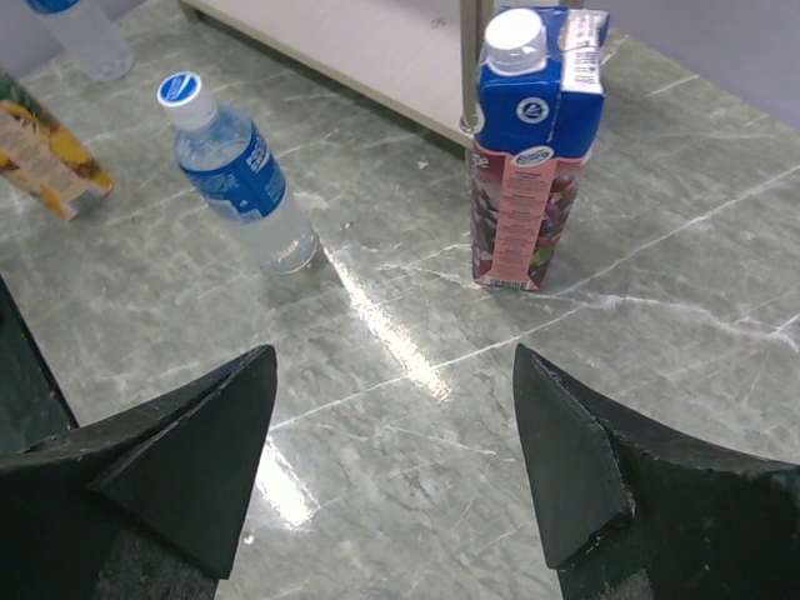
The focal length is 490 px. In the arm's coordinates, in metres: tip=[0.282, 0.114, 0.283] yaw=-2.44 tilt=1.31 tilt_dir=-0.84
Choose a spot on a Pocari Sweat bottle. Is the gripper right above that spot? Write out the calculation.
Pocari Sweat bottle: pixel (223, 155)
Going straight down, the gripper lands at: (445, 462)
Gap right in the picture ≈ -0.138 m
Gap up in the picture ≈ 0.184 m
Picture right, in the arm's axes = (cos(yaw), sin(yaw)) = (cos(-2.44), sin(-2.44)) = (-0.764, -0.645)
Picture up, in the arm's axes = (-sin(yaw), cos(yaw)) = (0.645, -0.764)
Move = gap right * picture right + gap up * picture up = -0.138 * (-0.764, -0.645) + 0.184 * (0.645, -0.764) = (0.224, -0.052) m
New position = tip + move = (0.282, 0.114) + (0.224, -0.052) = (0.506, 0.062) m
Distance to move = sqrt(0.224^2 + (-0.052)^2) = 0.230 m
Lined up (within 0.02 m)? 0.230 >= 0.02, so no
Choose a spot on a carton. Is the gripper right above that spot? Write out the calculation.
Carton: pixel (540, 88)
Going straight down, the gripper lands at: (445, 462)
Gap right in the picture ≈ 0.066 m
Gap up in the picture ≈ 0.156 m
Picture right, in the arm's axes = (cos(yaw), sin(yaw)) = (cos(-2.44), sin(-2.44)) = (-0.764, -0.645)
Picture up, in the arm's axes = (-sin(yaw), cos(yaw)) = (0.645, -0.764)
Move = gap right * picture right + gap up * picture up = 0.066 * (-0.764, -0.645) + 0.156 * (0.645, -0.764) = (0.050, -0.162) m
New position = tip + move = (0.282, 0.114) + (0.050, -0.162) = (0.332, -0.048) m
Distance to move = sqrt(0.050^2 + (-0.162)^2) = 0.170 m
Lined up (within 0.02 m)? 0.170 >= 0.02, so no
